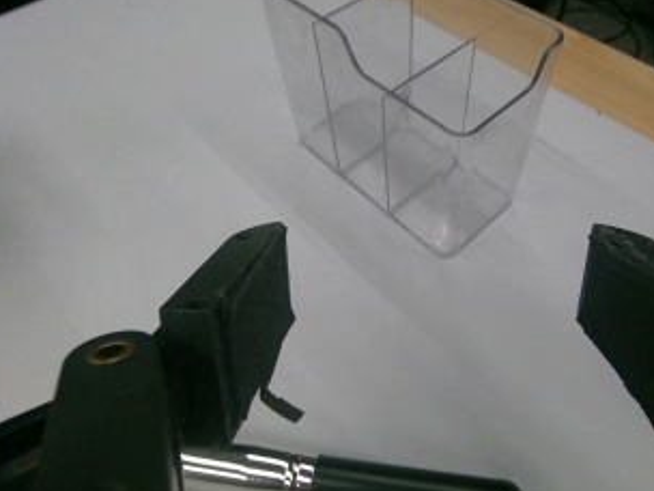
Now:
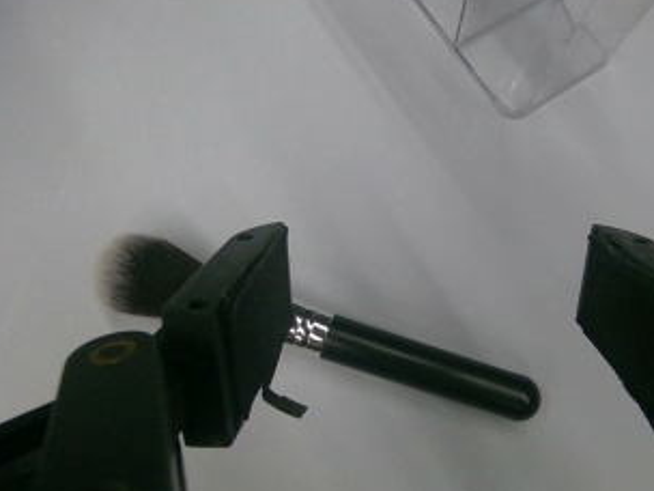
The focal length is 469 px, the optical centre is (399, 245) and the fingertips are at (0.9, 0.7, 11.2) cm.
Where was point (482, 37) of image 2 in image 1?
[409, 202]
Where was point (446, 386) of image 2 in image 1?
out of view
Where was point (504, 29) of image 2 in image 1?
[425, 193]
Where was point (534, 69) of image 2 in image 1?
[451, 217]
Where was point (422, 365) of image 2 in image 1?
[406, 486]
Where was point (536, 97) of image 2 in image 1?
[460, 238]
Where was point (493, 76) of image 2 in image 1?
[425, 229]
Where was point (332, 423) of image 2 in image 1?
out of view
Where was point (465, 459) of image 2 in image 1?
out of view
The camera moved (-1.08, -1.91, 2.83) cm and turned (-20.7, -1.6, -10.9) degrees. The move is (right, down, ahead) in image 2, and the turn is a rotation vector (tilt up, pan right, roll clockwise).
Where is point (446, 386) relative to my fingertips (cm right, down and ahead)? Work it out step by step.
Same point in image 1: out of view, so can't triangulate
Estimated depth: about 16.0 cm
Right of the camera = (x - centre x) * depth / focal length = (446 - 399) * 16.0 / 469 = 1.6 cm
Down from the camera = (y - centre y) * depth / focal length = (386 - 245) * 16.0 / 469 = 4.8 cm
From the fingertips = (right, down, depth) - fingertips = (1.6, 4.8, 16.0) - (0.9, 0.7, 11.2) = (0.7, 4.1, 4.8) cm
If I closed now, would that point be between the fingertips? no
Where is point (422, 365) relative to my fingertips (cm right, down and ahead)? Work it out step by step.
Same point in image 1: (406, 486)
Lens distortion: small
Without the rotation = (406, 486) rotated by (20.7, 1.6, 10.9) degrees = (392, 298)
Disparity in y = 298 - 365 = -67 px
Pixels from centre = 298 - 245 = 53 px
Depth = (focal length * move down - pixels from centre * move ahead) / disparity = (469 * (-1.91) - 53 * 2.83) / (-67) = (-895.79 - 149.99) / (-67) = -1045.78 / (-67) = 15.6 cm
Right of the camera = (x - centre x) * depth / focal length = (422 - 399) * 15.6 / 469 = 0.8 cm
Down from the camera = (y - centre y) * depth / focal length = (365 - 245) * 15.6 / 469 = 4.0 cm
From the fingertips = (right, down, depth) - fingertips = (0.8, 4.0, 15.6) - (0.9, 0.7, 11.2) = (-0.1, 3.3, 4.4) cm
If I closed now, would that point be between the fingertips? no
